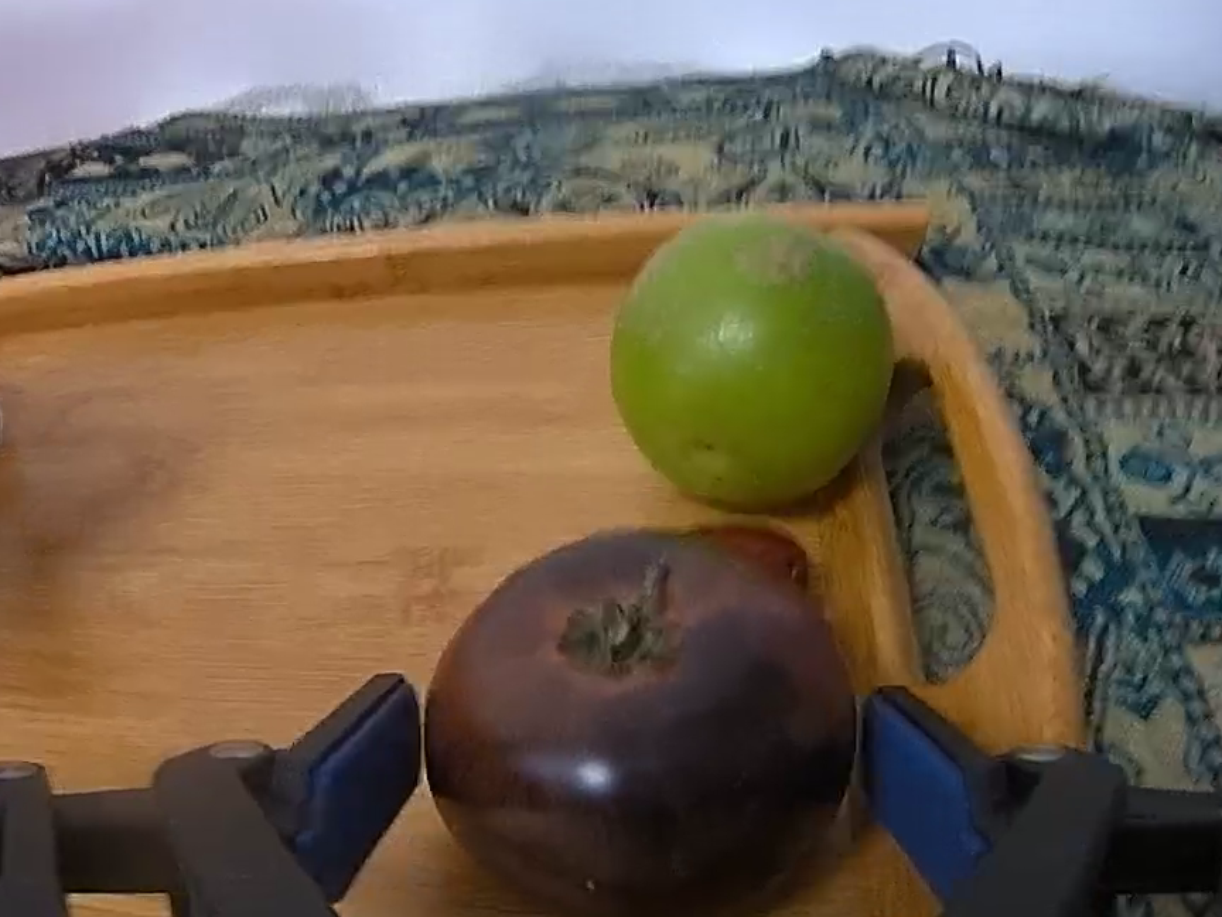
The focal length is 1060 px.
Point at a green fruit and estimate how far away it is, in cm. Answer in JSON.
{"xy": [754, 334], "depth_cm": 19.7}
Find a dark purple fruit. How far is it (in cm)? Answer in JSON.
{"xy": [644, 705], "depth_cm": 12.6}
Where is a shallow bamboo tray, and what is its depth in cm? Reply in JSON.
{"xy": [268, 469], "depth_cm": 24.9}
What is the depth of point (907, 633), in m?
0.186
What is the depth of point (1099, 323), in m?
0.290
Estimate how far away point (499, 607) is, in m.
0.138
